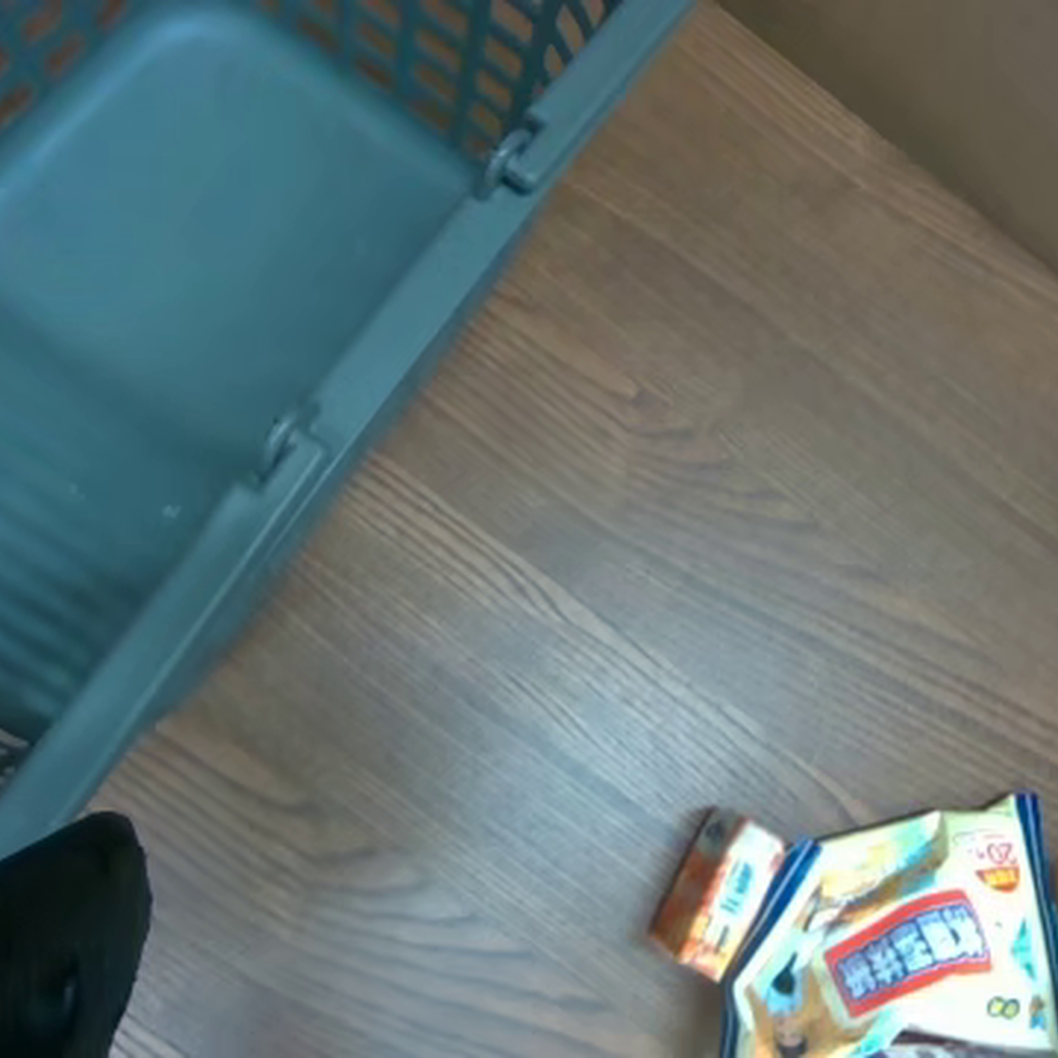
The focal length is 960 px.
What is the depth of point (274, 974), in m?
0.46
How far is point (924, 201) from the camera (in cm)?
63.3
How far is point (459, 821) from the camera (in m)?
0.49
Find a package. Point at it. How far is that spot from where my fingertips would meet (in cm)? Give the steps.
Where the fingertips would meet: at (622, 870), depth ~ 9.5 cm
Package: at (727, 871), depth ~ 47.9 cm
Ahead = object depth - fingertip depth = 47.9 - 9.5 = 38.4 cm
Right of the fingertips ~ 4.9 cm
Down from the fingertips ~ 13.7 cm
Straight-line distance = sqrt(ahead**2 + right**2 + down**2) = sqrt(38.4**2 + 4.9**2 + 13.7**2) = 41.1 cm
